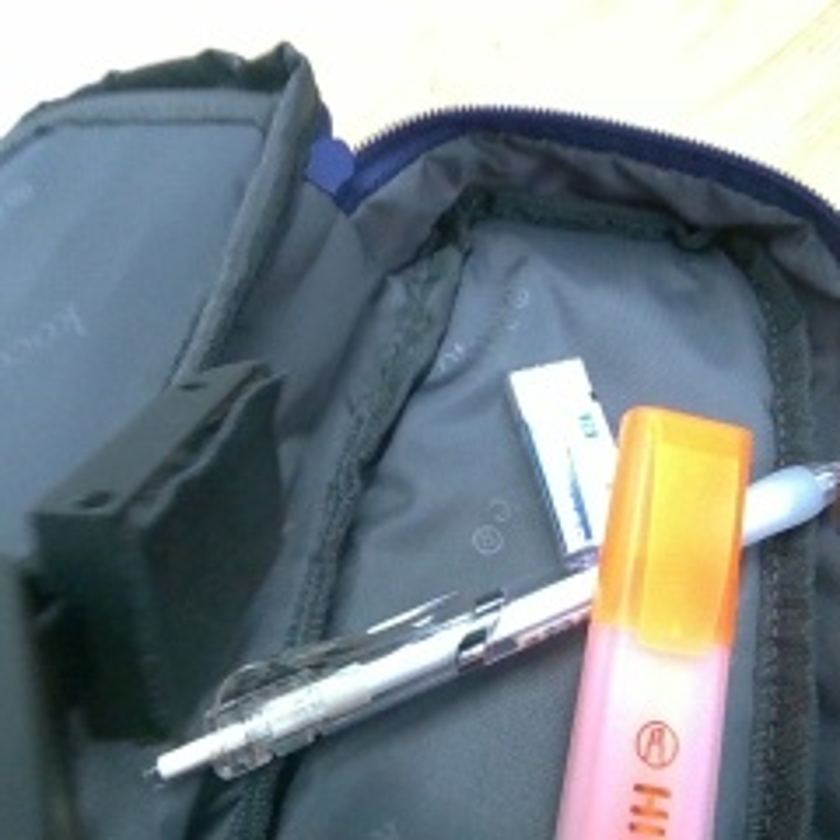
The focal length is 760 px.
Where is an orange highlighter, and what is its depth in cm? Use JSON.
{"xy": [666, 614], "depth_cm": 12.8}
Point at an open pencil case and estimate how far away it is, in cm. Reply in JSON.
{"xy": [124, 316], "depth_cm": 14.5}
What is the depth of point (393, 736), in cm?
14.2
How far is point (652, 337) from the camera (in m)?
0.18
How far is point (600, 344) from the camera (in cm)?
18.1
